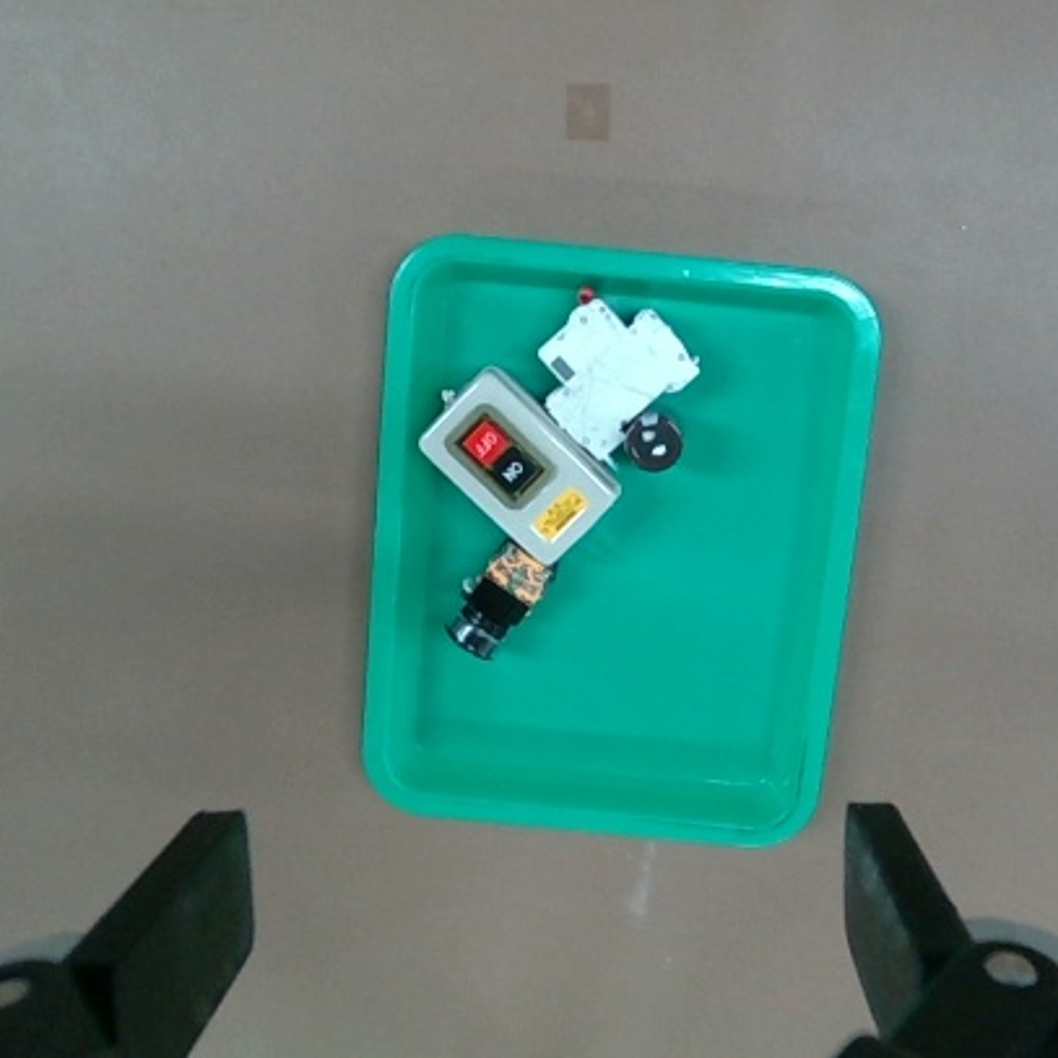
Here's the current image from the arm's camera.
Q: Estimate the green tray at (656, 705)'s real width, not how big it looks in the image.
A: 26.2 cm
